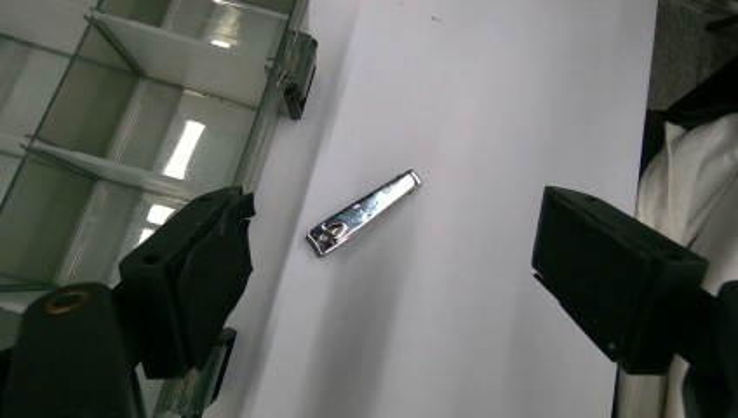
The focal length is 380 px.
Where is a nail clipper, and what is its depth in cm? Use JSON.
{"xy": [364, 211], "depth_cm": 16.2}
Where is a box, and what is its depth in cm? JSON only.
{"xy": [261, 131], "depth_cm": 13.1}
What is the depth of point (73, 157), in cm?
12.2
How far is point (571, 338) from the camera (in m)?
0.17
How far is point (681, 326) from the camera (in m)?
0.07
